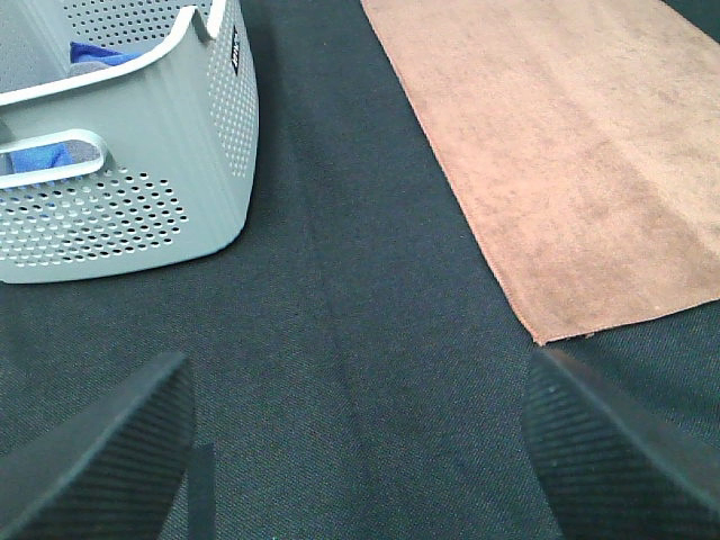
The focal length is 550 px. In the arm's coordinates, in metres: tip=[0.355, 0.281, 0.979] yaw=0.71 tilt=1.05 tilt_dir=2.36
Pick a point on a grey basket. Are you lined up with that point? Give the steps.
Grey basket: pixel (125, 241)
Spot straight below the gripper: below the image
Offset right in the image ≈ -0.202 m
Offset up in the image ≈ 0.222 m
Image right, in the arm's axes = (cos(yaw), sin(yaw)) = (cos(0.71), sin(0.71)) = (0.758, 0.652)
Image up, in the arm's axes = (-sin(yaw), cos(yaw)) = (-0.652, 0.758)
Move = offset right · image right + offset up · image up = -0.202 · (0.758, 0.652) + 0.222 · (-0.652, 0.758) = (-0.298, 0.037) m
Goal = tip + move = (0.355, 0.281) + (-0.298, 0.037) = (0.057, 0.318) m
Length of the move = √((-0.298)² + 0.037²) = 0.300 m
Lined up (within 0.02 m)? 0.300 ≥ 0.02, so no
